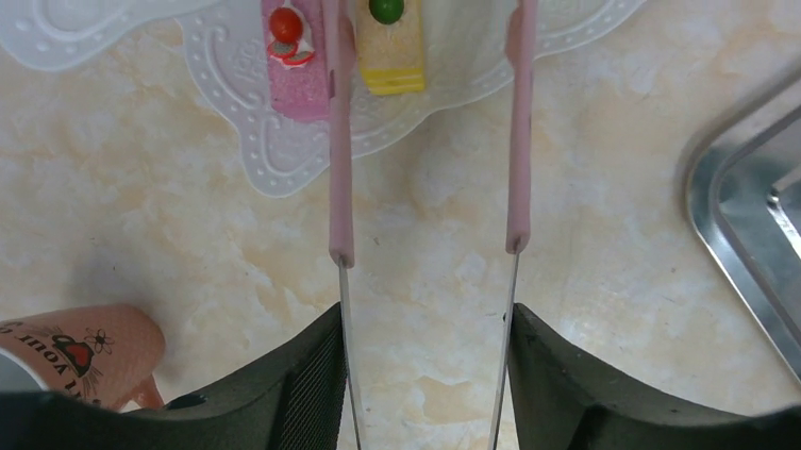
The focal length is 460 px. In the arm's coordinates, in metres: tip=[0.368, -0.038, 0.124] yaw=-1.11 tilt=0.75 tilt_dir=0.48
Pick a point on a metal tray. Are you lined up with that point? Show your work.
Metal tray: pixel (780, 180)
Going straight down, the gripper lands at: (431, 268)
Error right in the image ~ 0.180 m
Error up in the image ~ 0.049 m
Image right, in the arm's axes = (cos(yaw), sin(yaw)) = (cos(-1.11), sin(-1.11)) = (0.445, -0.896)
Image up, in the arm's axes = (-sin(yaw), cos(yaw)) = (0.896, 0.445)
Move = error right * image right + error up * image up = 0.180 * (0.445, -0.896) + 0.049 * (0.896, 0.445) = (0.124, -0.139) m
Goal = tip + move = (0.368, -0.038) + (0.124, -0.139) = (0.492, -0.177) m
Length of the move = sqrt(0.124**2 + (-0.139)**2) = 0.186 m
Lined up (within 0.02 m)? 0.186 >= 0.02, so no
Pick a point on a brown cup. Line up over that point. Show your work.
Brown cup: pixel (90, 348)
Going straight down, the gripper lands at: (431, 268)
Error right in the image ~ -0.155 m
Error up in the image ~ -0.030 m
Image right, in the arm's axes = (cos(yaw), sin(yaw)) = (cos(-1.11), sin(-1.11)) = (0.445, -0.896)
Image up, in the arm's axes = (-sin(yaw), cos(yaw)) = (0.896, 0.445)
Move = error right * image right + error up * image up = -0.155 * (0.445, -0.896) + (-0.030) * (0.896, 0.445) = (-0.096, 0.126) m
Goal = tip + move = (0.368, -0.038) + (-0.096, 0.126) = (0.272, 0.088) m
Length of the move = sqrt((-0.096)**2 + 0.126**2) = 0.158 m
Lined up before moving (within 0.02 m)? 0.158 >= 0.02, so no
